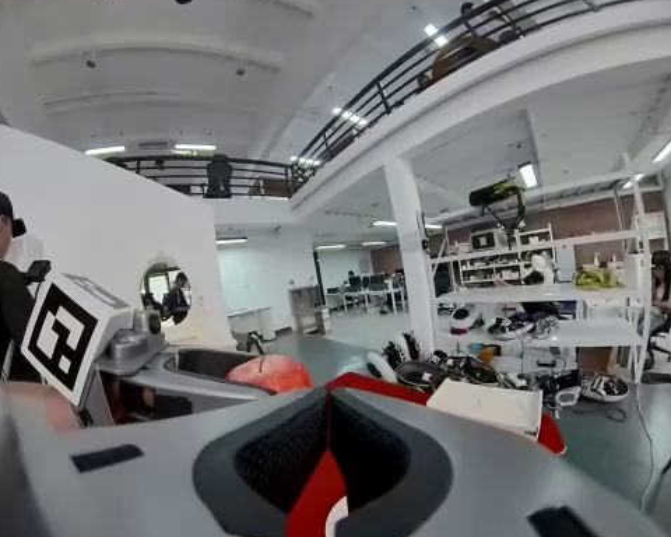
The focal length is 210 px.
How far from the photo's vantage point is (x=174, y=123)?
4314 mm

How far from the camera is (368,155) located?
2.520 meters

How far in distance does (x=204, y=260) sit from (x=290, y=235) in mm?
3739

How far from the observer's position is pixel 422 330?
7.066 feet

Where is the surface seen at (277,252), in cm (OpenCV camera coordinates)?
(-146.4, -41.9, 524.8)

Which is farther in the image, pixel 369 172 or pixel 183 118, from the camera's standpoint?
pixel 183 118

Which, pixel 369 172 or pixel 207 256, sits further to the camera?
pixel 369 172

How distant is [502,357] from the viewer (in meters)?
1.952

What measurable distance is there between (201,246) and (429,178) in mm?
3658

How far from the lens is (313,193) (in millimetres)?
3549

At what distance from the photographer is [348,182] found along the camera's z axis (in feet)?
9.403

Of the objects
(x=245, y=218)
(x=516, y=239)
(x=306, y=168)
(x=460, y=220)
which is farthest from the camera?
(x=516, y=239)

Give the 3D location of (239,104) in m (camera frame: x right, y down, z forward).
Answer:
(-2.410, -4.249, 4.472)

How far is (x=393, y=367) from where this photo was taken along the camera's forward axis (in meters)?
1.948

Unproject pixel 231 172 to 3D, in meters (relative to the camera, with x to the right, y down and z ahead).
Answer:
(-2.020, -1.905, 3.763)

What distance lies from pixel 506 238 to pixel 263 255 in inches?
187.86

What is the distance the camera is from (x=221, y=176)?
3638mm

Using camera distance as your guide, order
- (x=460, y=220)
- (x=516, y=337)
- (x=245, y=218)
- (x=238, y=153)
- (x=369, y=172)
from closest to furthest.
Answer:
(x=516, y=337) → (x=460, y=220) → (x=369, y=172) → (x=245, y=218) → (x=238, y=153)

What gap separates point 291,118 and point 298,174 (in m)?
1.386

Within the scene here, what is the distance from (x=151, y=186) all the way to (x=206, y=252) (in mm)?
841

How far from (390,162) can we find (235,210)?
2704 millimetres

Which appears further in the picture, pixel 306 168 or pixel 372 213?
pixel 372 213

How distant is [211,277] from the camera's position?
6.073 feet
